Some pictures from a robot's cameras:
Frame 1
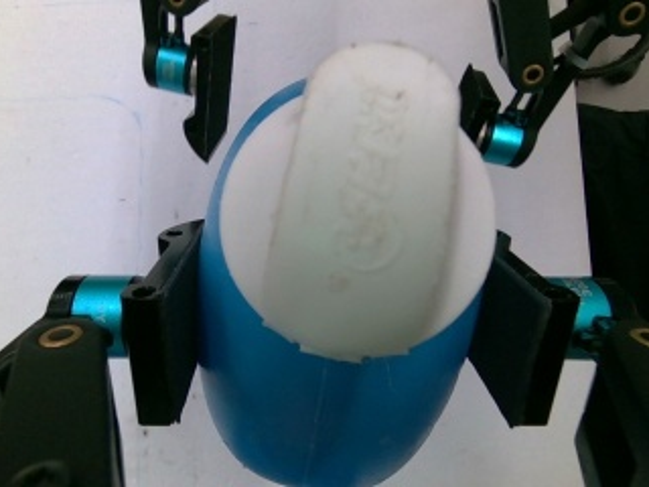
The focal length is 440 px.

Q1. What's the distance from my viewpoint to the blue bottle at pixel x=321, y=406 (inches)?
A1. 3.1 inches

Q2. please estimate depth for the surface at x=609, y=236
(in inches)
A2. 15.3 inches

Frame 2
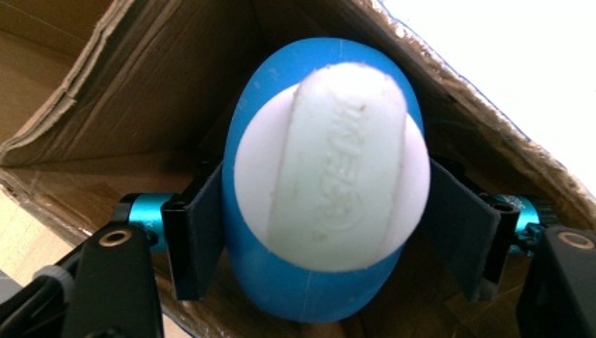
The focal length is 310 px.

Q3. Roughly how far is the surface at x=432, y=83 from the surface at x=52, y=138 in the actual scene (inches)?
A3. 4.3 inches

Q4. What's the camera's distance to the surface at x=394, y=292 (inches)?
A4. 6.6 inches

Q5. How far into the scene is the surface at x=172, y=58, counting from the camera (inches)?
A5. 4.5 inches

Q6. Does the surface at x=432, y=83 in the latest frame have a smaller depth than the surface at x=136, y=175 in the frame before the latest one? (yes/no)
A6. yes

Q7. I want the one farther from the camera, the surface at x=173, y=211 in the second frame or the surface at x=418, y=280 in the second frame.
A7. the surface at x=418, y=280 in the second frame

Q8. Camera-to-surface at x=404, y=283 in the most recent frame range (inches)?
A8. 6.5 inches

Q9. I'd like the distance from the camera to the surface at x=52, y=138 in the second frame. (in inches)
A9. 3.5 inches

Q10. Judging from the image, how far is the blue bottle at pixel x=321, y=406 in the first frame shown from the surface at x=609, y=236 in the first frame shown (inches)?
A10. 15.5 inches

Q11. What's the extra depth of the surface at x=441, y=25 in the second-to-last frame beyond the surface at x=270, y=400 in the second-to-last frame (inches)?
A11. 9.2 inches

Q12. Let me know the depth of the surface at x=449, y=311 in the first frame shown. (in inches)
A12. 3.0 inches

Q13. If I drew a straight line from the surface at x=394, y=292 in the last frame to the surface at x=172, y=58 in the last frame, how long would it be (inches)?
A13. 6.2 inches

